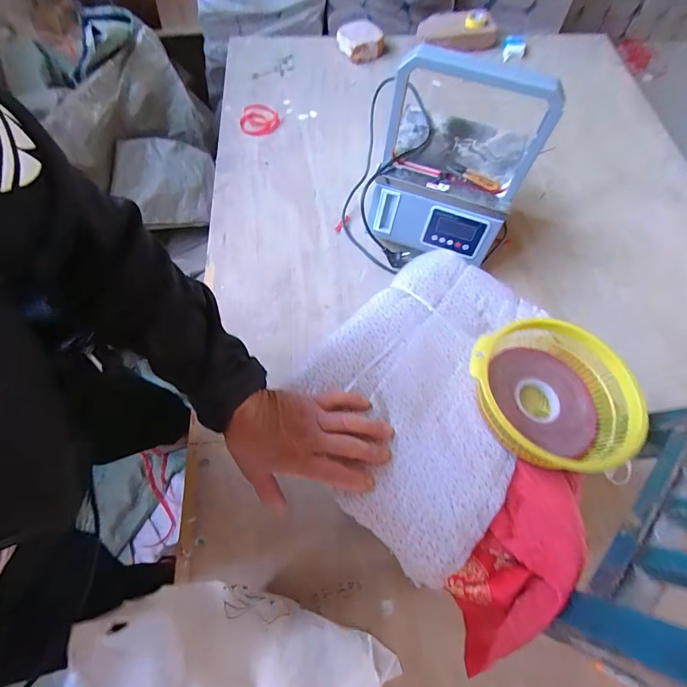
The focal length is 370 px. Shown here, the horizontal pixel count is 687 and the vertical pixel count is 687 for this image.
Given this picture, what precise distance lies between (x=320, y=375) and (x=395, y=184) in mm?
471

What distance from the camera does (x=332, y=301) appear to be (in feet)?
2.534

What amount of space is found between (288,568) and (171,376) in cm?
40.6

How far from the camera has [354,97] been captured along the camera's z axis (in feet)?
3.857

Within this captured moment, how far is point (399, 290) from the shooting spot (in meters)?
0.462

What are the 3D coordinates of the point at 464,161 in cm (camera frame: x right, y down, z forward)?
(23.8, -36.0, 72.6)

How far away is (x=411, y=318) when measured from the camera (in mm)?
440

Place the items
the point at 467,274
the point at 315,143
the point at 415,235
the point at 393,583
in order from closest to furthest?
the point at 467,274
the point at 393,583
the point at 415,235
the point at 315,143

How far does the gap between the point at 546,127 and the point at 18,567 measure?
3.069ft

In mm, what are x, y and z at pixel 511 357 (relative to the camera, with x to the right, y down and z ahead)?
(188, 16, 411)

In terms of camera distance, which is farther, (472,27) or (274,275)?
(472,27)

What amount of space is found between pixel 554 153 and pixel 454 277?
0.812m

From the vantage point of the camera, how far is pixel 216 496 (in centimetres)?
60.1

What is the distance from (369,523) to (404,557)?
0.142ft

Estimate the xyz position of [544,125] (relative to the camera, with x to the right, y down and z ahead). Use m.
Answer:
(0.316, -0.342, 0.577)

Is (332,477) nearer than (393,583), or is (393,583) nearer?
(332,477)

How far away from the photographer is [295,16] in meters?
1.321

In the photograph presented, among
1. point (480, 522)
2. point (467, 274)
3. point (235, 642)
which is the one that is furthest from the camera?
point (467, 274)

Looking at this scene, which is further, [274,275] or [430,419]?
[274,275]

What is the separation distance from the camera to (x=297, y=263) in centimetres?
82.6

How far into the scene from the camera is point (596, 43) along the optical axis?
4.075ft

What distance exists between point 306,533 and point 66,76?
1.466m

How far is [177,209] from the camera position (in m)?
1.206
